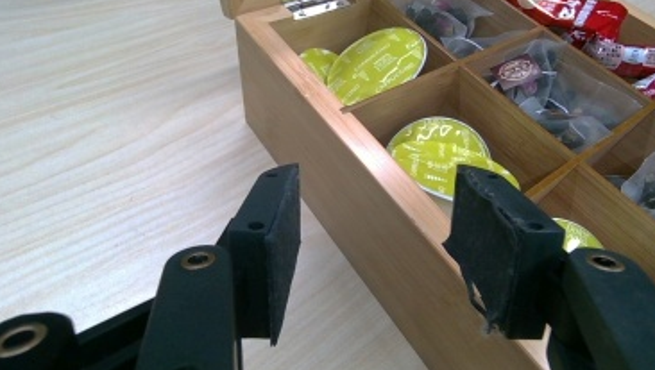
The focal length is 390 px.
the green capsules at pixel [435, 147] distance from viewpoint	6.9 inches.
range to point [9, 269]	7.3 inches.
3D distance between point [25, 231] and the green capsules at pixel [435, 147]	8.0 inches.
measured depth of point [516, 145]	6.9 inches.
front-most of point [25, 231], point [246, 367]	Point [246, 367].
